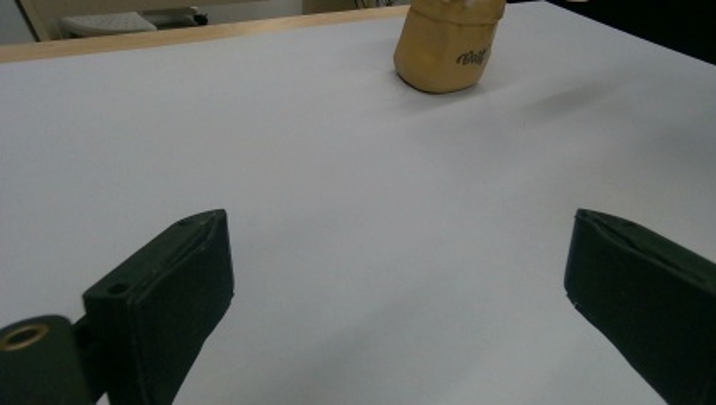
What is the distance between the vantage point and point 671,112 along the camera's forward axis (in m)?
0.346

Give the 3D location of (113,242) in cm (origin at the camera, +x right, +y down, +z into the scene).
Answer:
(-11.9, 1.9, 17.7)

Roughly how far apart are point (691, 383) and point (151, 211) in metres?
0.214

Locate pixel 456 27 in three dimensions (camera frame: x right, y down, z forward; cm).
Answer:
(7.6, -13.6, 28.3)

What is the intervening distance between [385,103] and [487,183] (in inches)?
4.38

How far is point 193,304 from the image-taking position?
7.3cm

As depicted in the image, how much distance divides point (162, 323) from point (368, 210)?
15.3 centimetres

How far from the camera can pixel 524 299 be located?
0.178m

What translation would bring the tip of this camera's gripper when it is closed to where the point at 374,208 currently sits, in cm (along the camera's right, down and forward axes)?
(-0.1, -0.4, 9.9)

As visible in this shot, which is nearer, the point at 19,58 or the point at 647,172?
the point at 647,172

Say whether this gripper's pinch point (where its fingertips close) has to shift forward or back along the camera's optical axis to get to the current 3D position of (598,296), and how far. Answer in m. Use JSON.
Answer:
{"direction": "back", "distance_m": 0.034}

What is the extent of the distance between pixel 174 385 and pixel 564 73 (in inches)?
17.44

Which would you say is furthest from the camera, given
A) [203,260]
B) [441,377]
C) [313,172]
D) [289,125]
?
[289,125]

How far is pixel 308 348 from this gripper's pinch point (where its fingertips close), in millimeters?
70

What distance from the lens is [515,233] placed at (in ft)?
0.686

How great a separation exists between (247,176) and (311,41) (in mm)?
221

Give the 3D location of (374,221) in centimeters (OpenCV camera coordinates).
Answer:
(0.9, 1.1, 20.5)

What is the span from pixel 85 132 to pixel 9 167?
1.75 inches

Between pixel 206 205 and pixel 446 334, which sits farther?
pixel 206 205

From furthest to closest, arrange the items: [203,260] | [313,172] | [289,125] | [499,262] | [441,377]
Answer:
[289,125] > [313,172] > [499,262] > [441,377] > [203,260]

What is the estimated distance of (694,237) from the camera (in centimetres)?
22.3

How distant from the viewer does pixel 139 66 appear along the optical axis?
1.004ft

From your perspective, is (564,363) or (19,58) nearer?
(564,363)

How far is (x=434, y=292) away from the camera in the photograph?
17.5cm

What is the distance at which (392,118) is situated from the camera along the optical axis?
0.286 metres

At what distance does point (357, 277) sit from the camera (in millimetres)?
177

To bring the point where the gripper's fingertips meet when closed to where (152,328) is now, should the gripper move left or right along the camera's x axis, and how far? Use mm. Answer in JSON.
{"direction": "left", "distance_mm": 44}
